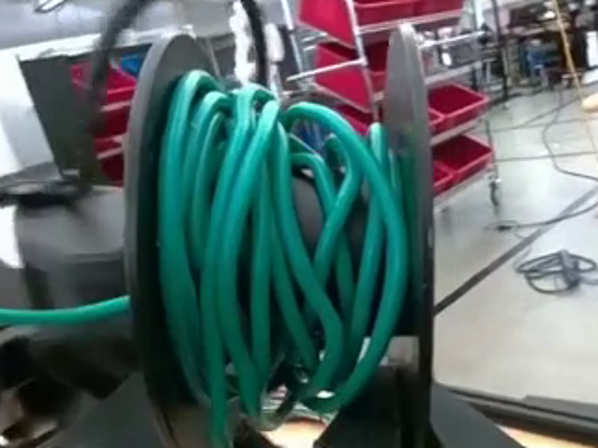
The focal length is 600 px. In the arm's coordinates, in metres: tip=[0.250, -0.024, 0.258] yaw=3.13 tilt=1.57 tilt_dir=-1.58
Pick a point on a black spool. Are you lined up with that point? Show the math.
Black spool: pixel (411, 180)
Spot straight below the gripper: (404, 395)
Error right in the picture: about 0.010 m
Error up in the picture: about -0.010 m (measured in the arm's xy plane; from this camera angle, the point appears above the landing spot)
Picture right, in the arm's axes = (cos(yaw), sin(yaw)) = (cos(3.13), sin(3.13)) = (-1.000, 0.012)
Picture up, in the arm's axes = (-sin(yaw), cos(yaw)) = (-0.012, -1.000)
Move = error right * picture right + error up * picture up = 0.010 * (-1.000, 0.012) + (-0.010) * (-0.012, -1.000) = (-0.010, 0.010) m
Target = tip + move = (0.250, -0.024) + (-0.010, 0.010) = (0.240, -0.014) m
Length of the move = sqrt((-0.010)^2 + 0.010^2) = 0.014 m
Lined up (within 0.02 m)? 0.014 < 0.02, so yes
